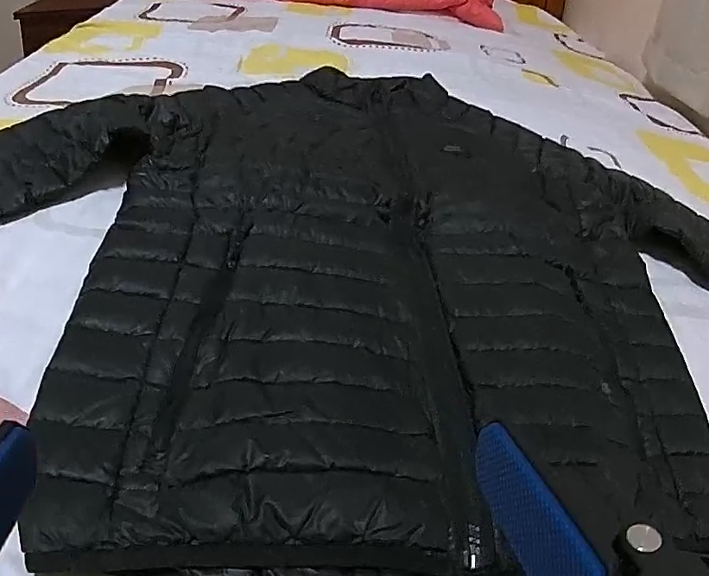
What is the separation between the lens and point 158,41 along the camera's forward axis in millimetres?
926

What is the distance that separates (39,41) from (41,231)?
1654mm

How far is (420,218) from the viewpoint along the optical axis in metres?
0.524

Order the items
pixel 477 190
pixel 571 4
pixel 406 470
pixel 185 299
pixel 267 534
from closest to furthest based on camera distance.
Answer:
pixel 267 534 → pixel 406 470 → pixel 185 299 → pixel 477 190 → pixel 571 4

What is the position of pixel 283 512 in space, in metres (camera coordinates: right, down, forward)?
(-0.032, 0.111, 0.245)

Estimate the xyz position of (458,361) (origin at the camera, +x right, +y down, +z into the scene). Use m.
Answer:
(0.077, 0.053, 0.382)

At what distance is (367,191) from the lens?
52.7 cm

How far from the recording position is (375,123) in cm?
68.5

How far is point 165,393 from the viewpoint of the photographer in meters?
0.319

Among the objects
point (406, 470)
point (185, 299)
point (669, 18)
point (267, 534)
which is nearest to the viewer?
point (267, 534)

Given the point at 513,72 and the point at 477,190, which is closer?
the point at 477,190

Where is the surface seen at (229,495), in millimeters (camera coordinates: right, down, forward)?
(-60, 105, 249)

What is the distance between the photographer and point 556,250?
507mm

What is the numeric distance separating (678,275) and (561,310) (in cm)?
24.4

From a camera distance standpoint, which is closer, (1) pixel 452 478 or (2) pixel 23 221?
(1) pixel 452 478

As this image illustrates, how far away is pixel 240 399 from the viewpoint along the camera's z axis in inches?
12.28

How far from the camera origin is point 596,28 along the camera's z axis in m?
1.574

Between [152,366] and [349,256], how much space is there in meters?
0.189

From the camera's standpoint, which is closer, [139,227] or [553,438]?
[553,438]

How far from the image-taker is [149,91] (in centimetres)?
72.0

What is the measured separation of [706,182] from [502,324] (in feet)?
2.269

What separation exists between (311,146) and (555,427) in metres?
0.411

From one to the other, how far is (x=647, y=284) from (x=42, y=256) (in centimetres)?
59.2
